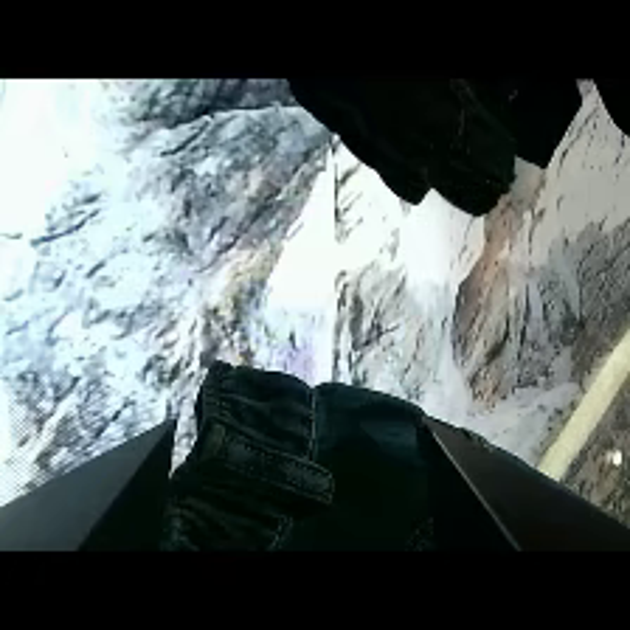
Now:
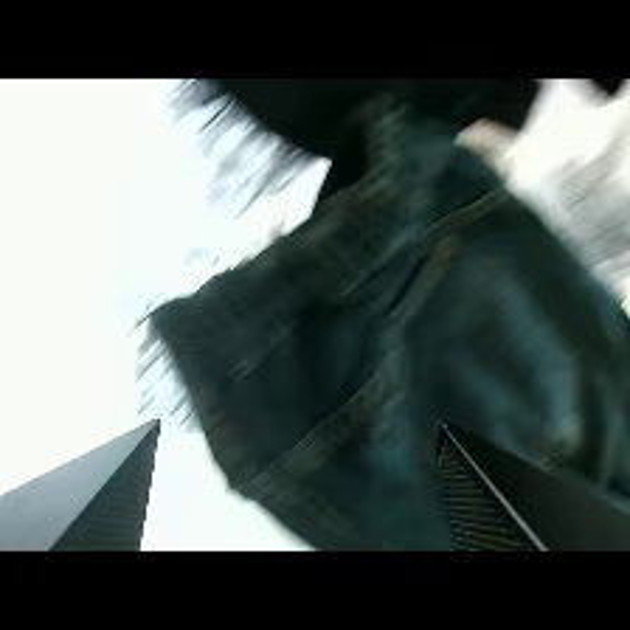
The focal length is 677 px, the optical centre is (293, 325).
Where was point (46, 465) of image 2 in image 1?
out of view
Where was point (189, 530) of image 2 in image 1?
out of view
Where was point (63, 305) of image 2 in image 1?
out of view
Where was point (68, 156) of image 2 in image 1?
out of view
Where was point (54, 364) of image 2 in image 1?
out of view
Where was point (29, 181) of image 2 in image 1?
out of view
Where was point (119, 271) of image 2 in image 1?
out of view
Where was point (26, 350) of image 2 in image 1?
out of view
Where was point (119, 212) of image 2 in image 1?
out of view
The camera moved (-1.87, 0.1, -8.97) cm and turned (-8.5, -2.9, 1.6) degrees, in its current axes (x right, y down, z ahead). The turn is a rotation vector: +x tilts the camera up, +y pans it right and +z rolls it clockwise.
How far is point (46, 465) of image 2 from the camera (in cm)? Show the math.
Match in image 1: out of view, so can't triangulate
Estimated depth ≈ 33.2 cm
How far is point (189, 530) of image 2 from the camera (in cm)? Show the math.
Match in image 1: out of view, so can't triangulate
Estimated depth ≈ 36.5 cm
